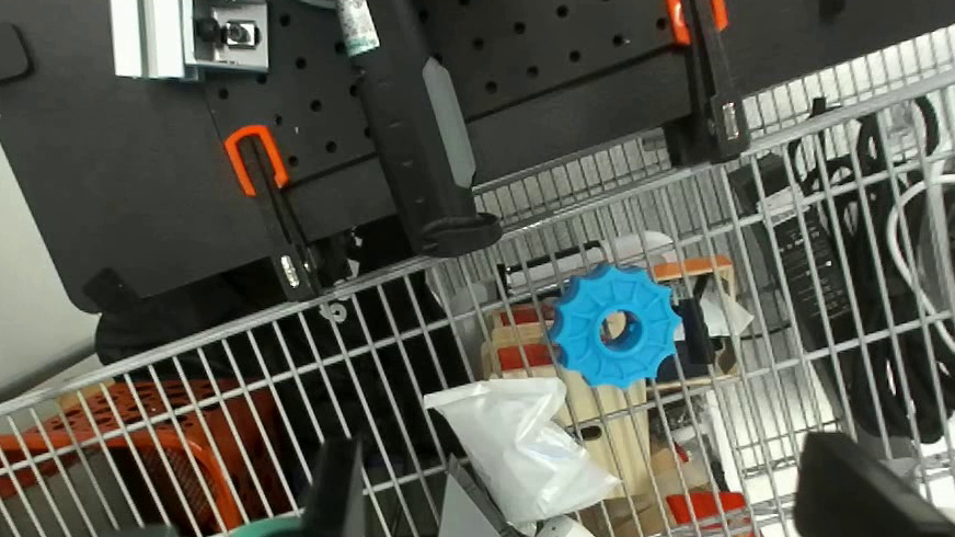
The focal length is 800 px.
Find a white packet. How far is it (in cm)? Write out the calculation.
Position in the image: (543, 478)
Edge pixels: (486, 381), (563, 513)
Size in pixels = sqrt((563 - 486)^2 + (513 - 381)^2) = 153 px
Actual size ≈ 11.3 cm
Depth = focal length * actual size / size in pixels = 800 * 11.3 / 153 = 59.1 cm
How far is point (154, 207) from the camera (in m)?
0.556
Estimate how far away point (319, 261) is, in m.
0.557
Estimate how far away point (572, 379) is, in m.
0.578
